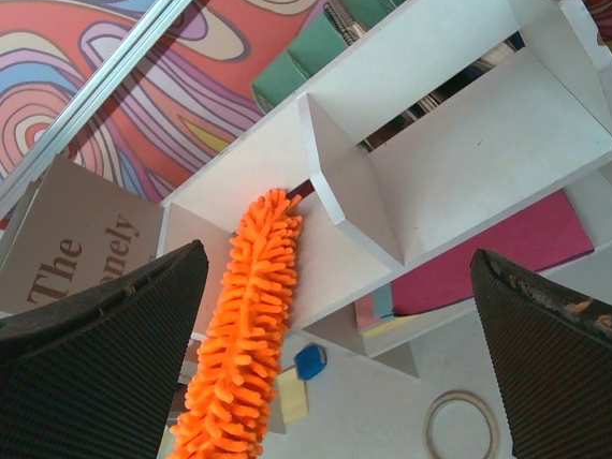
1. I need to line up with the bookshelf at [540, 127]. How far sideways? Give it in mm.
It's 160 mm right.
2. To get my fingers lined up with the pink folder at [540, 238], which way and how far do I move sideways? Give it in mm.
Close to 195 mm right.
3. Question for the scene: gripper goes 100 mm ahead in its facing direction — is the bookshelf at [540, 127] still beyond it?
yes
